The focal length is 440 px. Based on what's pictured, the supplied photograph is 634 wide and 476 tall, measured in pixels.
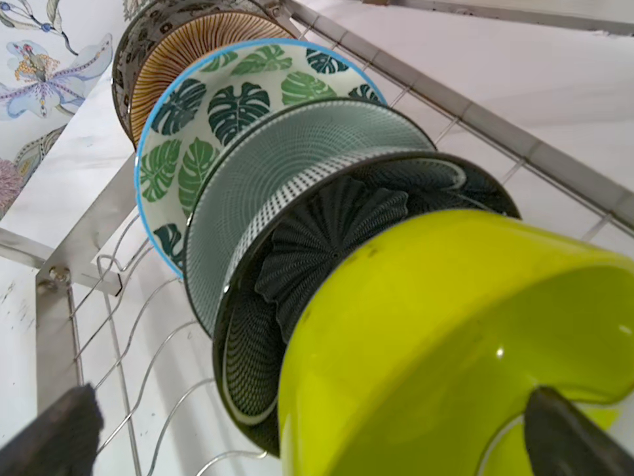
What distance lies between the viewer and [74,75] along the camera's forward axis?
0.674 meters

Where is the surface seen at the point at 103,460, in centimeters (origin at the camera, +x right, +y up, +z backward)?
(-15.2, -14.3, -33.4)

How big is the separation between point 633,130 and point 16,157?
79.7 centimetres

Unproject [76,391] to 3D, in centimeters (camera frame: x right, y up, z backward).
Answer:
(-5.0, -2.9, -9.5)

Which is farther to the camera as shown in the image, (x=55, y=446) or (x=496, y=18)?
(x=496, y=18)

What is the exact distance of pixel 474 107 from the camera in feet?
0.815

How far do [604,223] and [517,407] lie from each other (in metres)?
0.088

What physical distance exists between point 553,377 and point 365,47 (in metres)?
0.254

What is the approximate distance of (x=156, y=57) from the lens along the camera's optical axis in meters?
0.218

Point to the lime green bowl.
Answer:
(442, 368)

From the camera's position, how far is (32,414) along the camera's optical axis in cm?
41.2

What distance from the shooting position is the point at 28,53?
62.4 cm

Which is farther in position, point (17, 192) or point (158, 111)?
point (17, 192)

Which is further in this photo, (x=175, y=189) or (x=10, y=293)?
(x=10, y=293)

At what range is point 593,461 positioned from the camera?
0.267 ft

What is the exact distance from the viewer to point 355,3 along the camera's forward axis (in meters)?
0.354

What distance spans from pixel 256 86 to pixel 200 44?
0.061m

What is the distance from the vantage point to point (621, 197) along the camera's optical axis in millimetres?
191
